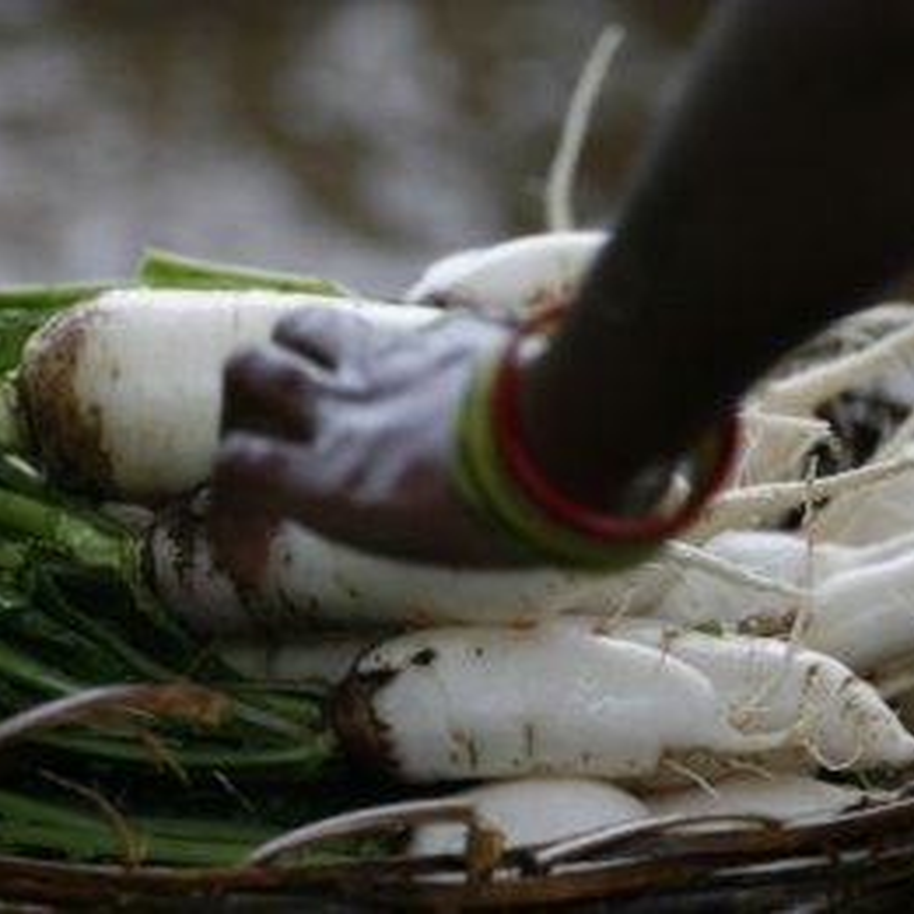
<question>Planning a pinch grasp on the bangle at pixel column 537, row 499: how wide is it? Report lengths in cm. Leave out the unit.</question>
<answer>7</answer>
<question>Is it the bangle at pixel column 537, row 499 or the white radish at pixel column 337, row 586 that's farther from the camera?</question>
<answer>white radish</answer>
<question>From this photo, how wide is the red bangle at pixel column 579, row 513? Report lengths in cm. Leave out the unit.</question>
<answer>7</answer>
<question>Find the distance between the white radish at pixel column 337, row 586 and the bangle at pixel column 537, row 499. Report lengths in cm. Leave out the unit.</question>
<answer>34</answer>
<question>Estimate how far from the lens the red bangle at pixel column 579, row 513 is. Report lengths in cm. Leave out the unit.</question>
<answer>110</answer>
